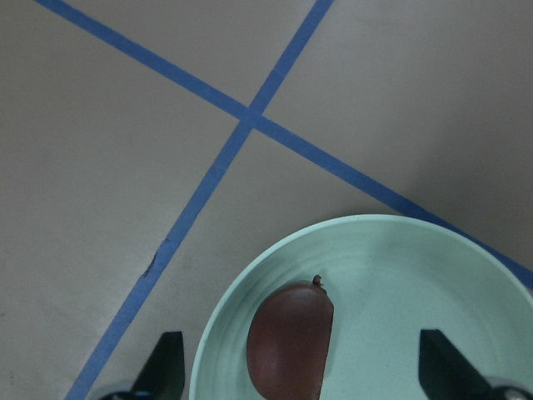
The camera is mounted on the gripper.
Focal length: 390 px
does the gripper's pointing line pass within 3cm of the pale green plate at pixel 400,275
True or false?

False.

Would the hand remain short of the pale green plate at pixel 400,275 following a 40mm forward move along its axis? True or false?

True.

